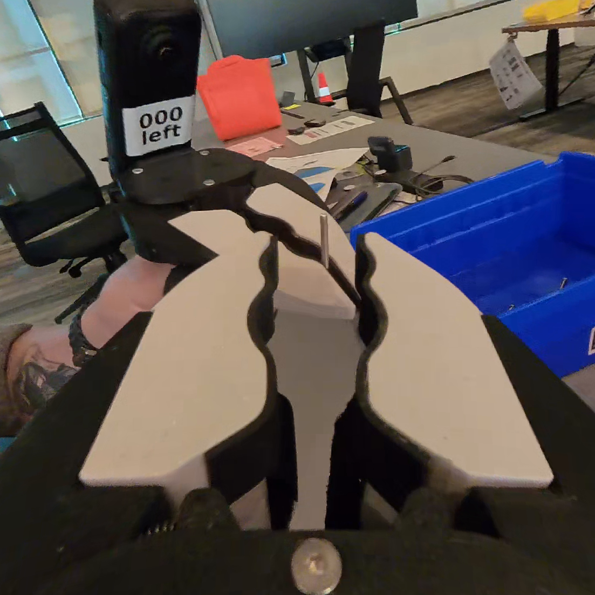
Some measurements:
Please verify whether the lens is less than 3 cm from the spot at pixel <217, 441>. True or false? false
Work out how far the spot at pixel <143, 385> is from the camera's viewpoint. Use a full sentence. The spot at pixel <143, 385> sits 7.9 cm from the camera.
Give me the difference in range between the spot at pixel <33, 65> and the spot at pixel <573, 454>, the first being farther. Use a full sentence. The distance from the camera to the spot at pixel <33, 65> exceeds that to the spot at pixel <573, 454> by 420.7 cm.
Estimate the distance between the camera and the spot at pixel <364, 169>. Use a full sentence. The depth at the spot at pixel <364, 169> is 103.5 cm.
